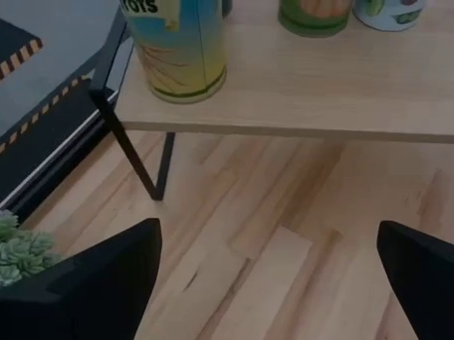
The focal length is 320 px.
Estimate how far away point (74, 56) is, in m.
1.67
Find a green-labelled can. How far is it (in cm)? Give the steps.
Position in the image: (313, 18)
Opposite edges: (279, 18), (347, 18)
Size in pixels = 347 - 279 = 68 px
Real size ~ 6.2 cm
Distance = focal length * real size / size in pixels = 320 * 6.2 / 68 = 29.2 cm
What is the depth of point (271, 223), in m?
0.37
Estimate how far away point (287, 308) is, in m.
0.32
